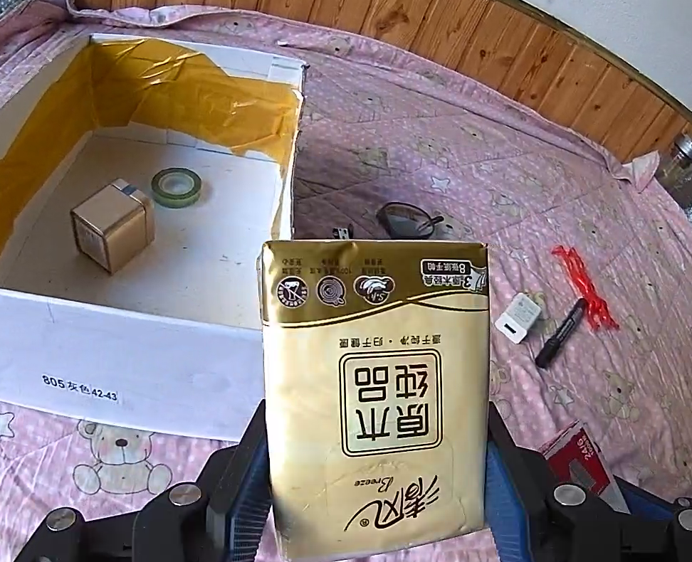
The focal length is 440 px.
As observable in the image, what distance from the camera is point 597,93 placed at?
28.29 inches

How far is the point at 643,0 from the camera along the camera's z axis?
1.820 ft

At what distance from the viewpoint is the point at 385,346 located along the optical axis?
9.2cm

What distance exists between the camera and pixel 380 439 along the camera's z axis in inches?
3.54

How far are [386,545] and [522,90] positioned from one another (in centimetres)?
84.3

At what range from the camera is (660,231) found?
0.707m

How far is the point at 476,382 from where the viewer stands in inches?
3.76

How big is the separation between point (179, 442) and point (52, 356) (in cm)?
10.2

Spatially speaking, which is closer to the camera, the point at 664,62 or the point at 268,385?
the point at 268,385

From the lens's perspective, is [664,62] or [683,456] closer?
[683,456]

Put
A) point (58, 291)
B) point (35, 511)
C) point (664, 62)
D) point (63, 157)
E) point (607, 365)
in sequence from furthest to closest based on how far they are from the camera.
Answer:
point (664, 62) > point (607, 365) > point (63, 157) > point (58, 291) > point (35, 511)

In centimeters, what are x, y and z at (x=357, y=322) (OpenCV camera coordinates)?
(0.2, 0.9, 9.1)

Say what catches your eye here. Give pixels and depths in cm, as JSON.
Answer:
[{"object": "gold tissue pack", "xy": [377, 391], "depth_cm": 9.0}, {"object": "white box", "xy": [107, 356], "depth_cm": 18.2}]

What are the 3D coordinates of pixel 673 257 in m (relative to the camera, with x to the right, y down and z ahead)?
(0.611, -0.052, 0.656)

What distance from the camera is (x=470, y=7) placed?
0.622 meters

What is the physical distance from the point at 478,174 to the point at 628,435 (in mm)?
392

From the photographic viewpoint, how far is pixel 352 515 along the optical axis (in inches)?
3.46

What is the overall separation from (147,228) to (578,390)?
1.345 ft
